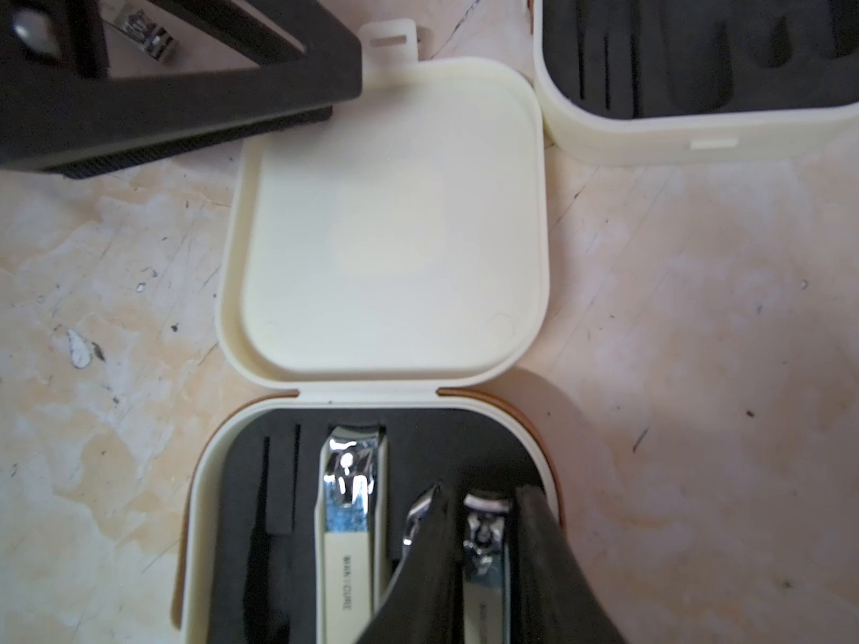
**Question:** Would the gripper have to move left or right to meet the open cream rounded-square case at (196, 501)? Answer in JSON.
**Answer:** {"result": "left"}

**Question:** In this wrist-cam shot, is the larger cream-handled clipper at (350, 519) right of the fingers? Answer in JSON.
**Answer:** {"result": false}

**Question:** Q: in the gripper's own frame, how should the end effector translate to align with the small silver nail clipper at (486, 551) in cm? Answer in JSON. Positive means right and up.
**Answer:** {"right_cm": 0.1, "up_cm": -0.5}

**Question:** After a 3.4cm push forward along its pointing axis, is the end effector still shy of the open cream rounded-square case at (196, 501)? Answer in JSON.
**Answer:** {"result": false}

